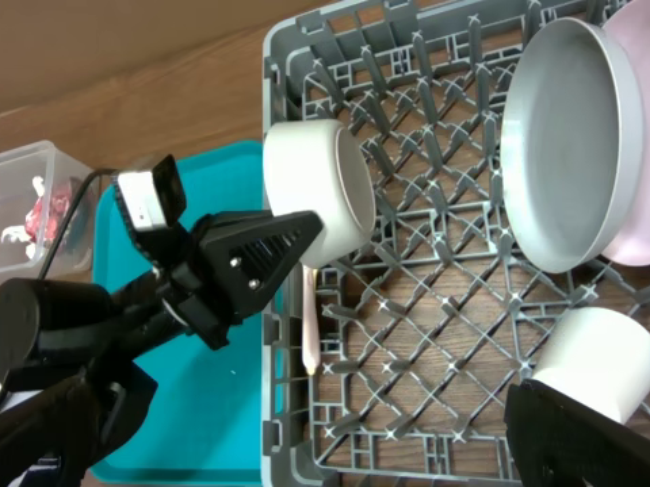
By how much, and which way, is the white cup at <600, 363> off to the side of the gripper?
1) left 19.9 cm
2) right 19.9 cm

2) right 19.9 cm

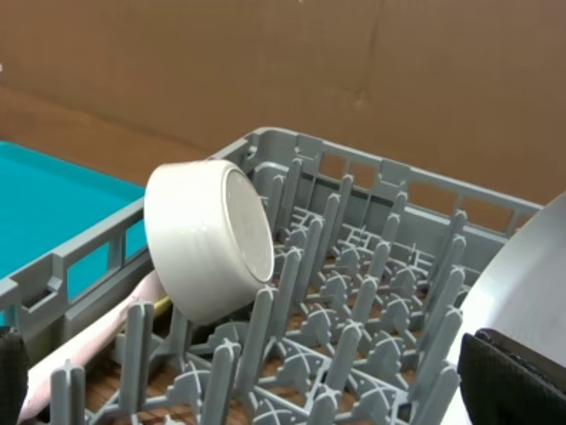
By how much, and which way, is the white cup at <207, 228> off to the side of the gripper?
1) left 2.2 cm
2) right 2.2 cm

1) left 2.2 cm

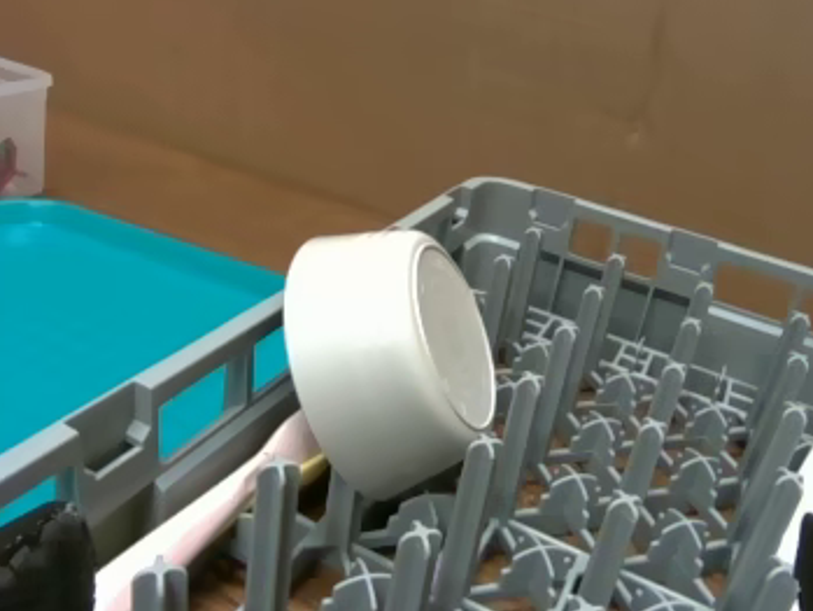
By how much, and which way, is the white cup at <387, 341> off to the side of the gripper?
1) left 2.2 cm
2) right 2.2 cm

1) left 2.2 cm

